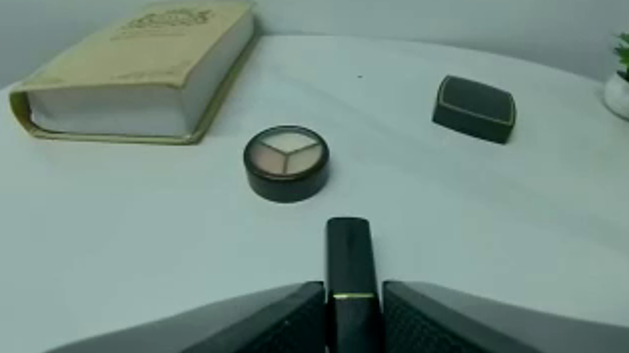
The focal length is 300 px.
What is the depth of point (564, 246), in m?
0.154
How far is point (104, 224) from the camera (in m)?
0.135
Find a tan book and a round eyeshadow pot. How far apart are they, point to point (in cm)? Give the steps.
Tan book: at (154, 76), depth ≈ 16.8 cm
Round eyeshadow pot: at (288, 158), depth ≈ 16.8 cm
Difference across the image ≈ 10.3 cm
Depth difference = 16.8 - 16.8 = 0.0 cm
Distance = √(difference across the image² + depth difference²) = √(10.3² + 0.0²) = 10.3 cm
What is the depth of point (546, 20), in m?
0.396
